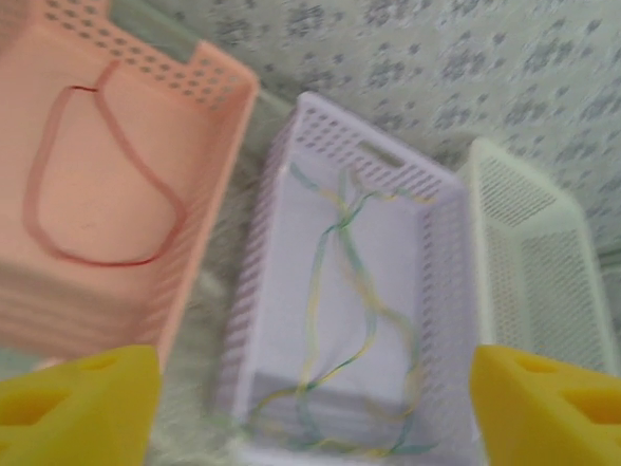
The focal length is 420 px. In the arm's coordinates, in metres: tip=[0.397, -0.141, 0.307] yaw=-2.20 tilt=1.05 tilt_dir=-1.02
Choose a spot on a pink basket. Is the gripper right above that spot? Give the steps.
Pink basket: at (45, 21)
Going straight down, the gripper lands at: (101, 409)
Gap right in the image ≈ -0.122 m
Gap up in the image ≈ 0.314 m
Image right, in the arm's axes = (cos(yaw), sin(yaw)) = (cos(-2.20), sin(-2.20)) = (-0.589, -0.808)
Image up, in the arm's axes = (-sin(yaw), cos(yaw)) = (0.808, -0.589)
Move = gap right · image right + gap up · image up = -0.122 · (-0.589, -0.808) + 0.314 · (0.808, -0.589) = (0.326, -0.086) m
Target = tip + move = (0.397, -0.141) + (0.326, -0.086) = (0.723, -0.227) m
Distance to move = √(0.326² + (-0.086)²) = 0.337 m
Lined up (within 0.02 m)? 0.337 ≥ 0.02, so no
